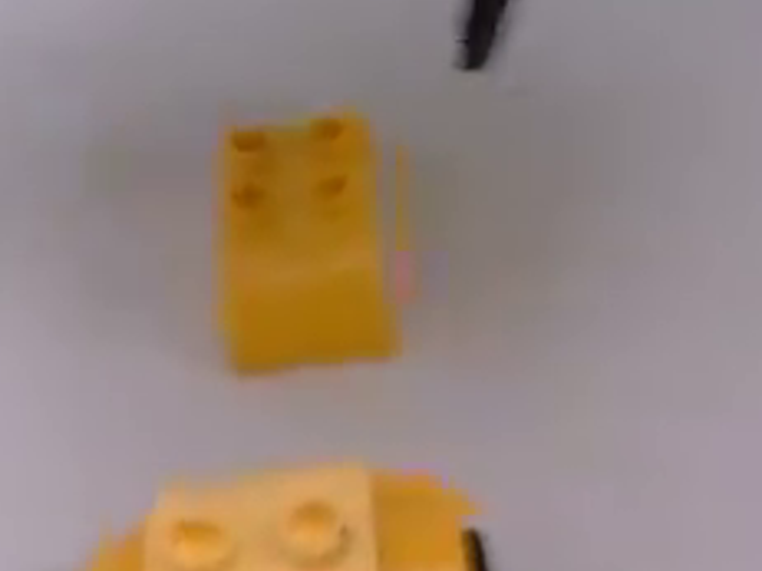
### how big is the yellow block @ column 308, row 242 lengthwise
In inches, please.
1.9 in

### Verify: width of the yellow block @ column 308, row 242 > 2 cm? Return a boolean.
true

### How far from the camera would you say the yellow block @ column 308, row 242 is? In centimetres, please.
23.8 cm

